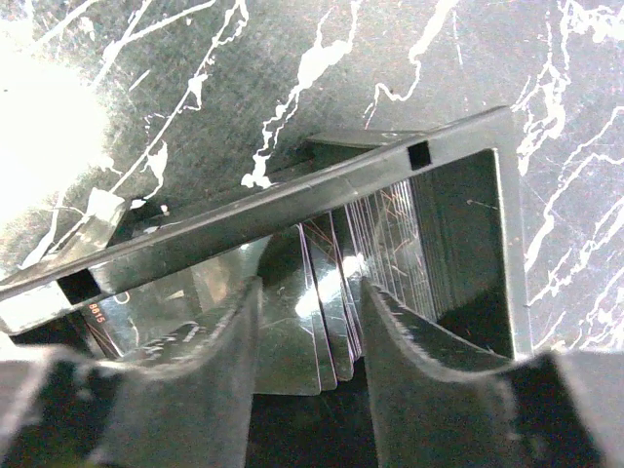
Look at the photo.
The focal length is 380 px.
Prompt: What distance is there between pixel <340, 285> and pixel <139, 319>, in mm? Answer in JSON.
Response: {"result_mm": 90}

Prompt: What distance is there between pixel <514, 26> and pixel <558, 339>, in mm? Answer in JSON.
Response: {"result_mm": 214}

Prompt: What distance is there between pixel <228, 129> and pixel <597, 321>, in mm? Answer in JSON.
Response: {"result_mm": 302}

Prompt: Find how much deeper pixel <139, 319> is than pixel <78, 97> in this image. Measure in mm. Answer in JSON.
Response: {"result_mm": 23}

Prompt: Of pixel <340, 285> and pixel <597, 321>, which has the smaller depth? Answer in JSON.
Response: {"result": "pixel <340, 285>"}

